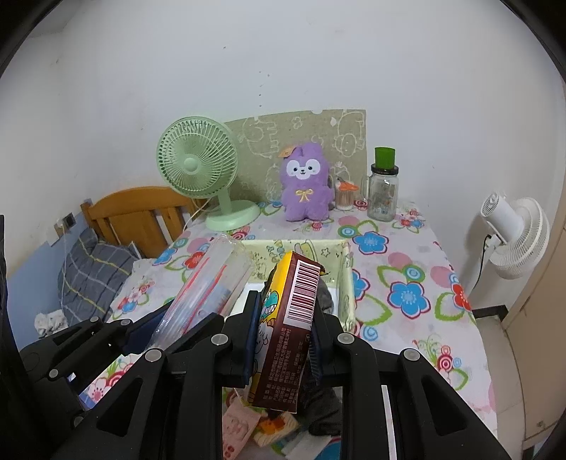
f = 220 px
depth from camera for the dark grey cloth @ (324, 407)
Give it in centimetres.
That's 17.5 centimetres.
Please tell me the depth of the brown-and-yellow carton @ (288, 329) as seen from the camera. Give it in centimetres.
It's roughly 8.3 centimetres from the lens.
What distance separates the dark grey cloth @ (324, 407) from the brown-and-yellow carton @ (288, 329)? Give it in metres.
Approximately 0.168 metres.
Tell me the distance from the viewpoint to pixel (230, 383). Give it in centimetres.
Roughly 6.4 centimetres.
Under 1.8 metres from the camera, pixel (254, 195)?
Yes.
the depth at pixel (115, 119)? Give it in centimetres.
Approximately 61.1 centimetres.
